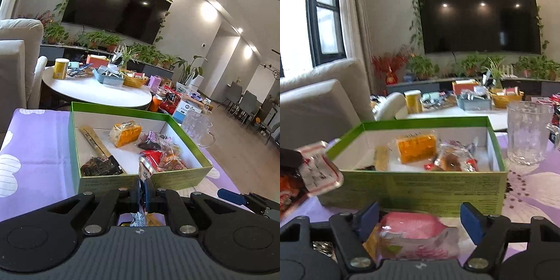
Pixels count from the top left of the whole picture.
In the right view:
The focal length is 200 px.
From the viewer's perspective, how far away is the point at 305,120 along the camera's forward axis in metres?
0.669

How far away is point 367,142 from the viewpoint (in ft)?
1.496

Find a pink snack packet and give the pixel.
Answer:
(418, 233)

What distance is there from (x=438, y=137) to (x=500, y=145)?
0.441ft

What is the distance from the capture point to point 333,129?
0.710m

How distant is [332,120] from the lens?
67.1 centimetres

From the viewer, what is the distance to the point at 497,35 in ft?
7.124

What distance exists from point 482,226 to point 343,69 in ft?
2.364

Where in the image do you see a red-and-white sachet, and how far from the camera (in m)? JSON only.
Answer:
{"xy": [291, 177], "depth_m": 0.173}

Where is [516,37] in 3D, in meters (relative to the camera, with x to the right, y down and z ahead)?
(1.242, -1.366, 2.135)

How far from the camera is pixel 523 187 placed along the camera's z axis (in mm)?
269

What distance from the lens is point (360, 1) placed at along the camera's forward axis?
6.770 ft

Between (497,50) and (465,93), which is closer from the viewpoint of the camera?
(465,93)

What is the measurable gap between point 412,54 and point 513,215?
2536 mm

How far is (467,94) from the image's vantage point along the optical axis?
102.2cm

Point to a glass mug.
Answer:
(529,134)

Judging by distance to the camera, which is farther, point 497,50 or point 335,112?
point 497,50

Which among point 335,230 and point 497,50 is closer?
point 335,230

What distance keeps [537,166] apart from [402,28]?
254.7 centimetres

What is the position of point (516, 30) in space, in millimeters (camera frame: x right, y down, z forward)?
(1232, -1448, 2099)

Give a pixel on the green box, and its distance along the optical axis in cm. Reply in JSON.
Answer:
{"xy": [418, 187], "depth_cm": 22.8}
